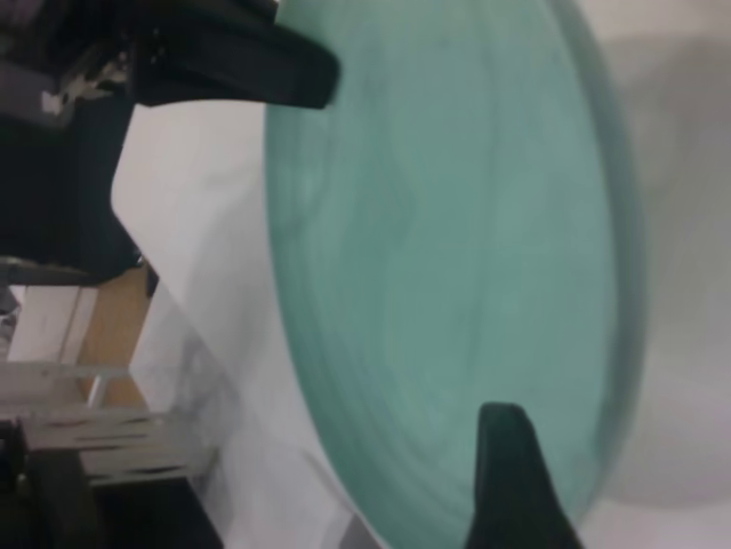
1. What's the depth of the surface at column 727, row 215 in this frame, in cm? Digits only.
27.9
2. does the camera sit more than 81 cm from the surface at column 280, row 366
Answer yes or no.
no
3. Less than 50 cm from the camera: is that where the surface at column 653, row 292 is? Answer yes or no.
yes
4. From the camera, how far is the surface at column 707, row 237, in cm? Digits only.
28.4
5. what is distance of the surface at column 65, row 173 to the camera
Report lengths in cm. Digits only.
122.7
